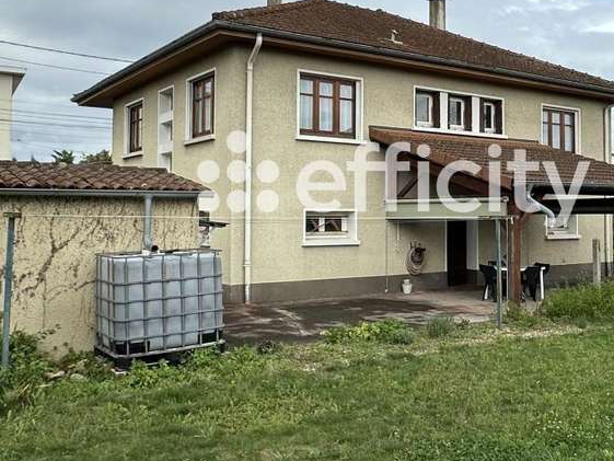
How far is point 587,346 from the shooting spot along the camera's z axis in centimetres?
890

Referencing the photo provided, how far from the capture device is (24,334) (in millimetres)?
8316

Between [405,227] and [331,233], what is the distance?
209 cm

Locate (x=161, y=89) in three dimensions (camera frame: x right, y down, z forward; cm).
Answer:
(-374, -372, 1813)

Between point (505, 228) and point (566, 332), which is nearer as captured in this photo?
point (566, 332)

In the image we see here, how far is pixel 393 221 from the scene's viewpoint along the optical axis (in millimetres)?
16005

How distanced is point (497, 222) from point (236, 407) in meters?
6.30

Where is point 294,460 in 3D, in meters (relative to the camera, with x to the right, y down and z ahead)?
(-0.06, 1.63, 5.02)

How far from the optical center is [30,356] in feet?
26.6

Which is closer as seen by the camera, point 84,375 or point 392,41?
point 84,375

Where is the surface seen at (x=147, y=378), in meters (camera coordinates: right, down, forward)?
(-1.65, 1.55, 7.61)

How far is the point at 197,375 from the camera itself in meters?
7.76

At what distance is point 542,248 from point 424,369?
11777 millimetres

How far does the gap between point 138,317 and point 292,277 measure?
671 centimetres

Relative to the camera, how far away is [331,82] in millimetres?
15134

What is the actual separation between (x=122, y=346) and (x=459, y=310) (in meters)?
7.08

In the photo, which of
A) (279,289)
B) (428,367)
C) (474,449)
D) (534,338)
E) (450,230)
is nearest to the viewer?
(474,449)

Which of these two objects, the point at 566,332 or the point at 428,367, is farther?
the point at 566,332

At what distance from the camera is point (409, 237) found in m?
16.3

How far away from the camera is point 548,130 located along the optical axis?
1880 centimetres

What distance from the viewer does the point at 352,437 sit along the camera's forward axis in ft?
18.0

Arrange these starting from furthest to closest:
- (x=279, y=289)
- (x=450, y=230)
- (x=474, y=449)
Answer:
(x=450, y=230) → (x=279, y=289) → (x=474, y=449)

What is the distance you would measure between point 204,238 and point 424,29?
1254 cm
